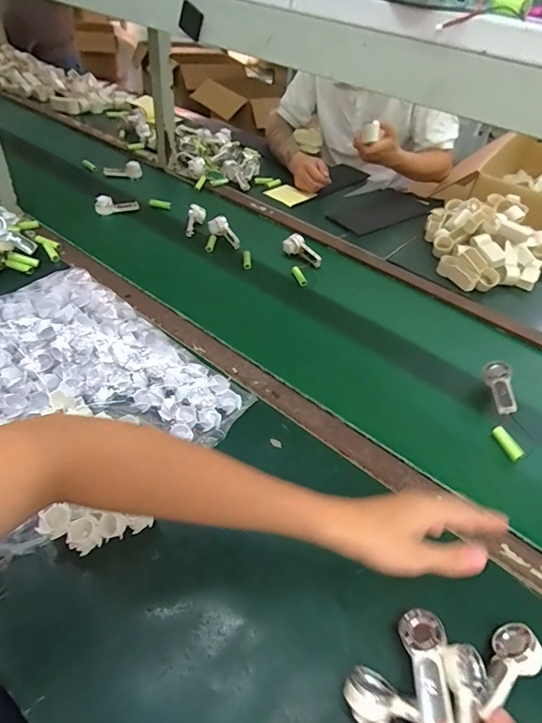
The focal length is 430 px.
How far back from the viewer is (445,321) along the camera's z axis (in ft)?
2.793

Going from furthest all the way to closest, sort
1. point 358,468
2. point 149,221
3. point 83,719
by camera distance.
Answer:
1. point 149,221
2. point 358,468
3. point 83,719

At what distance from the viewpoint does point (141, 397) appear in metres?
0.579

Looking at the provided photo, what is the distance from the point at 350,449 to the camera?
22.88 inches

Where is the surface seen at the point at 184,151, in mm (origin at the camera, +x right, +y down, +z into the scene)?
(-237, -574, 1174)

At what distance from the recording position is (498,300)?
0.889m

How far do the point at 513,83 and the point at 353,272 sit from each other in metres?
0.583

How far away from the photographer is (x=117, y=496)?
0.346m

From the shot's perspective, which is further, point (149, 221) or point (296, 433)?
point (149, 221)

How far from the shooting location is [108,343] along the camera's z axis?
1.931 feet

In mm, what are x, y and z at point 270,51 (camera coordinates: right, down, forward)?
(-1, -297, 411)

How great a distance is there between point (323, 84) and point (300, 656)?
1389 mm

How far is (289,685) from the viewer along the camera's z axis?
0.389 meters

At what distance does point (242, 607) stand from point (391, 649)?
147 mm

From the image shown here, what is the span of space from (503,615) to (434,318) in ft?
1.801

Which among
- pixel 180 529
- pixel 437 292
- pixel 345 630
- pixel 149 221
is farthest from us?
pixel 149 221

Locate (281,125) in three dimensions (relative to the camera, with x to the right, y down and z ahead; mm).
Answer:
(34, -732, 1331)

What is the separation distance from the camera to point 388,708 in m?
0.360

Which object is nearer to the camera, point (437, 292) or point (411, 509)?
point (411, 509)

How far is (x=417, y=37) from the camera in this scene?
321 mm

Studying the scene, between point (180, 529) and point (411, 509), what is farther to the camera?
point (180, 529)

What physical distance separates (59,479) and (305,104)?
133.9cm

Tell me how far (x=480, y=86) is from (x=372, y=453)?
416 mm
